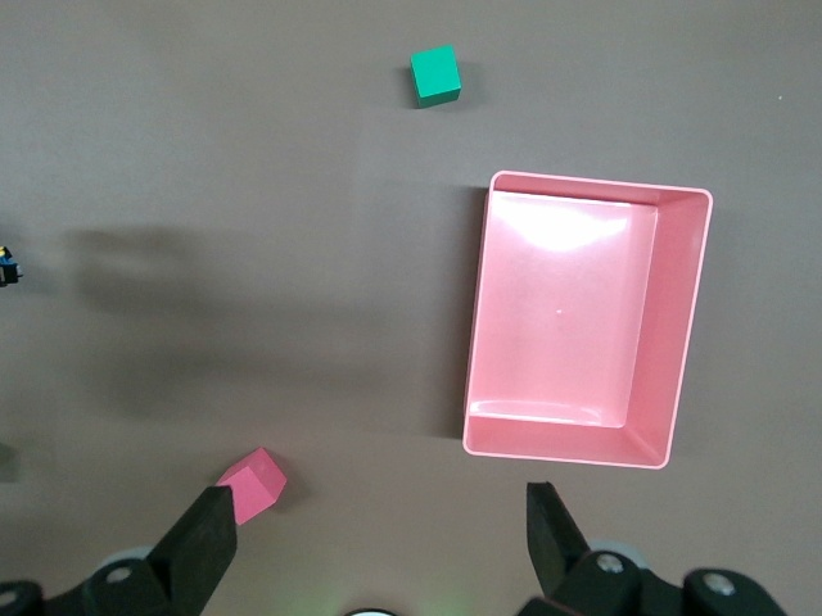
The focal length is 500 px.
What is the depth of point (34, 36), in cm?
60.8
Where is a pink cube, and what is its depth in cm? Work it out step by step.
Pixel: (254, 480)
Edge pixels: (236, 463), (266, 507)
Span in the image = sqrt((266 - 236)**2 + (507 - 463)**2) = 53 px
Physical span ~ 7.0 cm
Depth = focal length * physical span / span in the image = 500 * 7.0 / 53 = 66.0 cm
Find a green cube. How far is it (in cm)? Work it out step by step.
Pixel: (434, 71)
Edge pixels: (413, 81), (457, 72)
Span in the image = sqrt((457 - 413)**2 + (81 - 72)**2) = 45 px
Physical span ~ 5.1 cm
Depth = focal length * physical span / span in the image = 500 * 5.1 / 45 = 56.7 cm
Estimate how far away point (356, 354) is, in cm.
66.4
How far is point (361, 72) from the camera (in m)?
0.61
